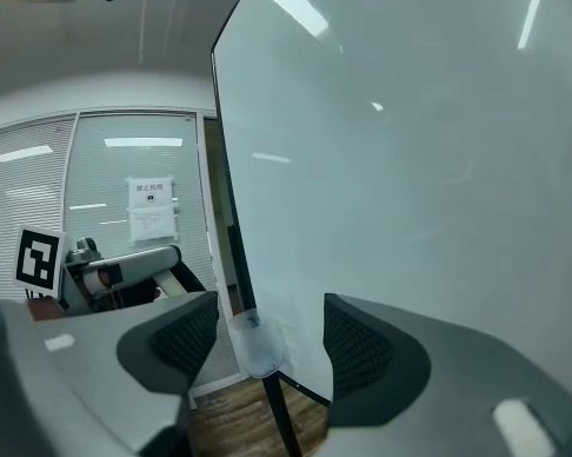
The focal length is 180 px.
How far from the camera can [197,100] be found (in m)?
1.326

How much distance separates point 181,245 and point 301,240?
1222mm

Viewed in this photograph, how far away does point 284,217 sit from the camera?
0.240 meters

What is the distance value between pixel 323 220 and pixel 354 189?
5.0 centimetres

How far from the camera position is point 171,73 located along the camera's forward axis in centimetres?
119.2

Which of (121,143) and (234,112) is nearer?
(234,112)

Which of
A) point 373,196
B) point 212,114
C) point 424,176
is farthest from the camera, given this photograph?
point 212,114

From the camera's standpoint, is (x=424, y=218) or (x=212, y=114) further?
(x=212, y=114)

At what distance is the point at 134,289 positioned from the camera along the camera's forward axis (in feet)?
0.523

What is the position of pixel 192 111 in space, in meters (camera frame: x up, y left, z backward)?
(1.059, 0.837, -1.279)

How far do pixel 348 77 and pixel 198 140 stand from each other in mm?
1548

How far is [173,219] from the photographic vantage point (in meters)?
1.143

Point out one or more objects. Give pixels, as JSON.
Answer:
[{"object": "clear box", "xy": [257, 344]}]

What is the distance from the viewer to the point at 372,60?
11.3 centimetres

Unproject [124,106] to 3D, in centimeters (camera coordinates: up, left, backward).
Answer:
(99.8, 133.4, -92.6)

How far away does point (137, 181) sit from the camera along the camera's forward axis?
1004mm

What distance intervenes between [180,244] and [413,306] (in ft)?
4.415

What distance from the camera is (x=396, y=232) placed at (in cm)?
13.7
